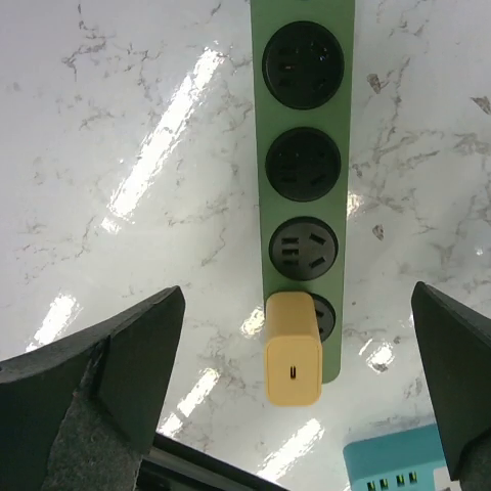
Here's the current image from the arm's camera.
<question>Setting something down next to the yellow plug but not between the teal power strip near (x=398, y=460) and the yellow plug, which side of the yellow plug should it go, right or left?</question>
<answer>left</answer>
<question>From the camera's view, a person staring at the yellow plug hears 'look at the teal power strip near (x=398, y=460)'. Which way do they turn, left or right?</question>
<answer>right</answer>
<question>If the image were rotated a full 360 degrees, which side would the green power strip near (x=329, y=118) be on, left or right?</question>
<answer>right</answer>
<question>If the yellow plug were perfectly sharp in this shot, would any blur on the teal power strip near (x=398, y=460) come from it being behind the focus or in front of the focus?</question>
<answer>behind the focus</answer>
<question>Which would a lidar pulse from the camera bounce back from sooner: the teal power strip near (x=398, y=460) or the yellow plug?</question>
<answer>the yellow plug</answer>
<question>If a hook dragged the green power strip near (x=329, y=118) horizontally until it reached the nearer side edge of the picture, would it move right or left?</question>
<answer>right</answer>
